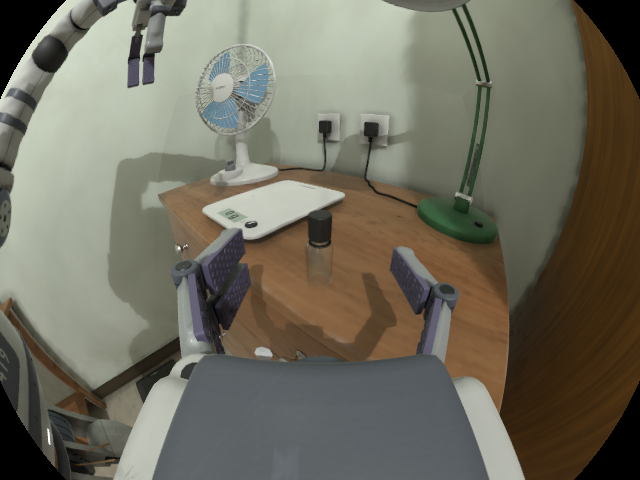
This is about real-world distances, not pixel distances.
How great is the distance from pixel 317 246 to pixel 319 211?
0.03 m

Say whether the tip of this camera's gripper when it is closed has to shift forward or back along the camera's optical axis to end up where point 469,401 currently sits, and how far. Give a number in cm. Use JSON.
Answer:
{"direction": "back", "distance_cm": 10.5}

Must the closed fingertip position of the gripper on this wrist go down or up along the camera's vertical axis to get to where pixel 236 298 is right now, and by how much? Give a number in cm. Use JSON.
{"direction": "down", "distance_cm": 2.0}

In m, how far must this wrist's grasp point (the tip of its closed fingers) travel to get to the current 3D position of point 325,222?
0.04

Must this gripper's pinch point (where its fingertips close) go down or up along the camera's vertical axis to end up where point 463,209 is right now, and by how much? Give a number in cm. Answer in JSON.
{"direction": "up", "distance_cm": 7.0}

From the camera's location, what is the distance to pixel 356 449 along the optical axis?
0.037 feet

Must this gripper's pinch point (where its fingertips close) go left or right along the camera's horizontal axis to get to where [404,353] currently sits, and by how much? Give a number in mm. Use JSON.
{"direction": "right", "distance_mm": 64}

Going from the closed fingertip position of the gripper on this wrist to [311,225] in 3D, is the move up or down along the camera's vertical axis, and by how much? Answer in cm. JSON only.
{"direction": "up", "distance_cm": 2.8}

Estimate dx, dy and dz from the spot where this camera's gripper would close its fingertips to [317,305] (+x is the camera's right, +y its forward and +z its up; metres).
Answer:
(-0.002, 0.047, -0.041)

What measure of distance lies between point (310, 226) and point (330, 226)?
16mm

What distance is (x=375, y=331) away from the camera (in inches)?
6.03

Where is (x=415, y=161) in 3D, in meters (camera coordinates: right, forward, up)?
(0.238, 0.464, 0.196)

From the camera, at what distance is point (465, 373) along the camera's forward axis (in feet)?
0.36

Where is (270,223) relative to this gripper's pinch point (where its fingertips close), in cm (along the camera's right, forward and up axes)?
(-6.5, 14.3, 3.8)

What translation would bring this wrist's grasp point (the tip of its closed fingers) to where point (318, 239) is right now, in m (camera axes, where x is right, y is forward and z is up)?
(-0.001, 0.039, 0.016)

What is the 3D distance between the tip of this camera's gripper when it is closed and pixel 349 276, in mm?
89

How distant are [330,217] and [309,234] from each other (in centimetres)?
2.3

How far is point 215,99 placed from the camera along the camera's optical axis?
405 mm

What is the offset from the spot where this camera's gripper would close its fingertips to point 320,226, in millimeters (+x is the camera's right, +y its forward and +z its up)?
(1, 33, 27)

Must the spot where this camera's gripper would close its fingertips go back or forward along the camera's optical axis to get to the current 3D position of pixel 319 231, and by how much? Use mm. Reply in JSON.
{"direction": "forward", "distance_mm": 36}
